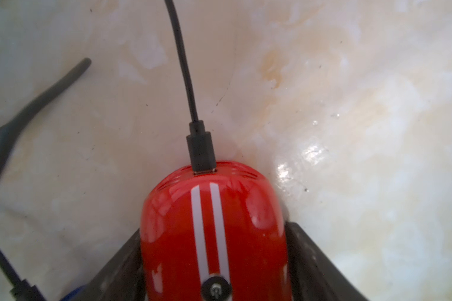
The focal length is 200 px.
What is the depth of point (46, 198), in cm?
9.8
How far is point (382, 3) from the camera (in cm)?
8.9
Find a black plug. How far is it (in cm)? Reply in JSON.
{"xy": [201, 152], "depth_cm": 8.0}
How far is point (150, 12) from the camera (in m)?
0.089
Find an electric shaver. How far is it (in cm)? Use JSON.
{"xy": [213, 232], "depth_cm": 6.7}
